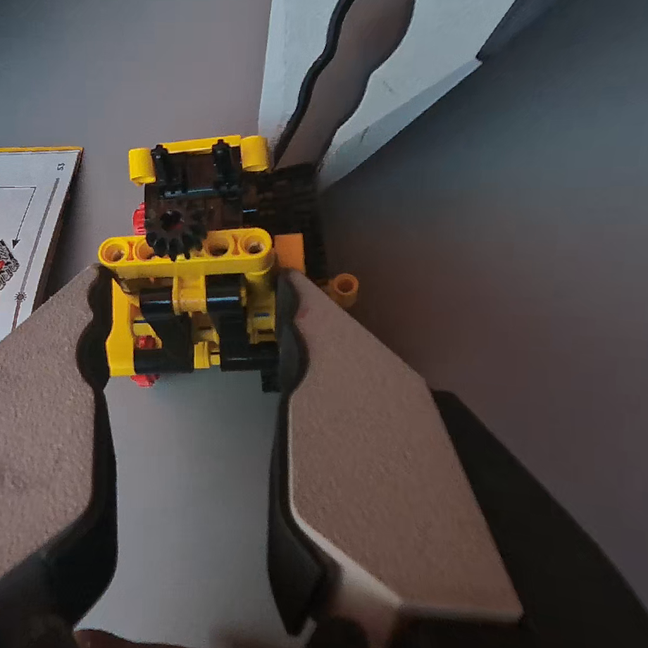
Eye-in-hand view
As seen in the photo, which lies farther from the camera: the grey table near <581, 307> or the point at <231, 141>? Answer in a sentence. Looking at the grey table near <581, 307> and the point at <231, 141>, the one further back is the grey table near <581, 307>.
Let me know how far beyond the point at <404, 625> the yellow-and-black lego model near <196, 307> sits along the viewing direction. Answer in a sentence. From the camera, the yellow-and-black lego model near <196, 307> is more distant than the point at <404, 625> by 6.7 cm.
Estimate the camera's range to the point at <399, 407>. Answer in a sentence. Along the camera's viewing axis, the point at <399, 407> is 9.4 cm out.
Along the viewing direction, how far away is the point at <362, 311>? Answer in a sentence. The camera sees the point at <362, 311> at a depth of 19.8 cm.
